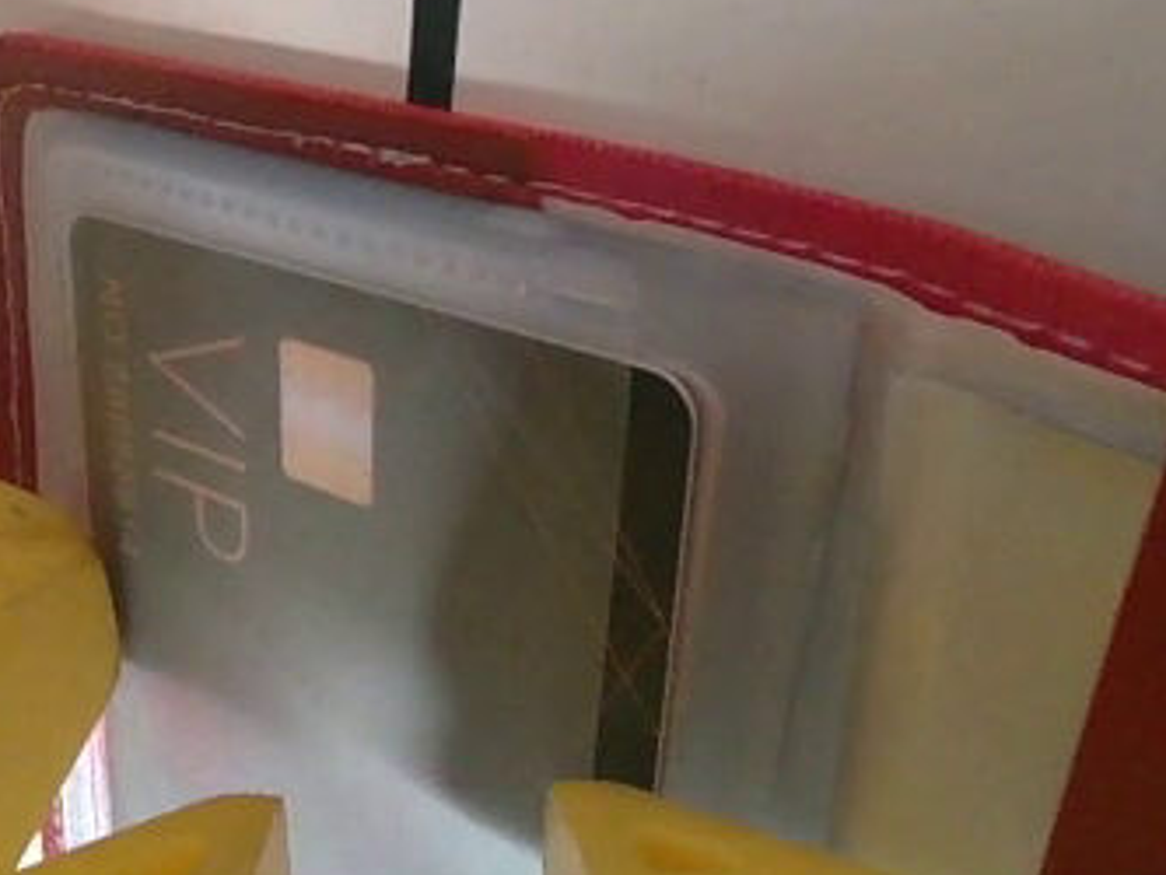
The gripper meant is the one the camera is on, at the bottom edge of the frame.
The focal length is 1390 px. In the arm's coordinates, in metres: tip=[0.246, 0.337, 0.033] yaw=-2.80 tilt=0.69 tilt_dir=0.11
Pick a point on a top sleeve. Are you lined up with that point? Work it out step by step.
Top sleeve: pixel (421, 551)
Spot straight below the gripper: (510, 779)
Offset right in the picture ≈ -0.008 m
Offset up in the picture ≈ 0.017 m
Picture right, in the arm's axes = (cos(yaw), sin(yaw)) = (cos(-2.80), sin(-2.80)) = (-0.942, -0.335)
Picture up, in the arm's axes = (-sin(yaw), cos(yaw)) = (0.335, -0.942)
Move = offset right × picture right + offset up × picture up = -0.008 × (-0.942, -0.335) + 0.017 × (0.335, -0.942) = (0.013, -0.013) m
New position = tip + move = (0.246, 0.337) + (0.013, -0.013) = (0.259, 0.324) m
Length of the move = √(0.013² + (-0.013)²) = 0.018 m
Lined up (within 0.02 m)? 0.018 < 0.02, so yes
